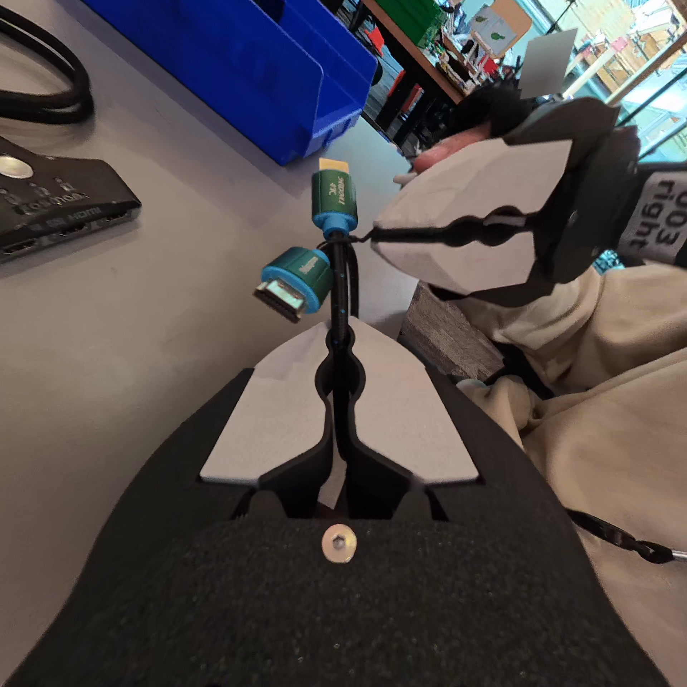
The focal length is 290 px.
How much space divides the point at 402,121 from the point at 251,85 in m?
3.883

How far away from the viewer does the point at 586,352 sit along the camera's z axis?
359 mm

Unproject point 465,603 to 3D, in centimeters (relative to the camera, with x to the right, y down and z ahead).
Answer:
(1.8, 3.8, 4.3)

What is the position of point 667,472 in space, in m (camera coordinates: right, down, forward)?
(0.253, 0.101, 0.226)

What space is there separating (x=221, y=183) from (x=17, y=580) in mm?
283

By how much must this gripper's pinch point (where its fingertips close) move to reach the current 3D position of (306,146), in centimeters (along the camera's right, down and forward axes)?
(-3.7, -19.6, 15.9)

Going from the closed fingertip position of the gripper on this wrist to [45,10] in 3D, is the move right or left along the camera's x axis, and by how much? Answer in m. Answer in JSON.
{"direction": "left", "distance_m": 0.256}

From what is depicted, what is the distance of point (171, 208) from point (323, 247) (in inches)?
6.87

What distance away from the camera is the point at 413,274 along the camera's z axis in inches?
4.80

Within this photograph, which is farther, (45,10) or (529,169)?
(45,10)

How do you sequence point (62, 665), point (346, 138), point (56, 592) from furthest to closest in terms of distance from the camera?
point (346, 138) → point (56, 592) → point (62, 665)

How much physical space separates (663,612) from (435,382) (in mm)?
263

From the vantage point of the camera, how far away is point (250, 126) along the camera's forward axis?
1.010ft

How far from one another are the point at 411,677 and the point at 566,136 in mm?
170

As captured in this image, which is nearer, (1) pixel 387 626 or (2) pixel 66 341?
(1) pixel 387 626

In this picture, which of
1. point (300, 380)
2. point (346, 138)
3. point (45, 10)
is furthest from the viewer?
point (346, 138)

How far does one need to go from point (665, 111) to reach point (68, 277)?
7.695 metres

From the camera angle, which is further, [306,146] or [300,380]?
[306,146]

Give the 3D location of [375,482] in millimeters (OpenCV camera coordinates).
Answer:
(8, 34, 70)

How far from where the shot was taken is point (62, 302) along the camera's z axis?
0.510 feet

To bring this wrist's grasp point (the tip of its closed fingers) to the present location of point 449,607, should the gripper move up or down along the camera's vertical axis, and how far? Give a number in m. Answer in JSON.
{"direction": "down", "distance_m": 0.048}

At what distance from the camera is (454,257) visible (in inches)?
4.63

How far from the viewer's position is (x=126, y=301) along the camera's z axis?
0.173 m

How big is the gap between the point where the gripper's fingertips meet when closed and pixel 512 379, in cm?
32.7

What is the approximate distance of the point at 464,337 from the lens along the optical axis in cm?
175.0

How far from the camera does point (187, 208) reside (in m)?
0.231

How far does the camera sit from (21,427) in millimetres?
126
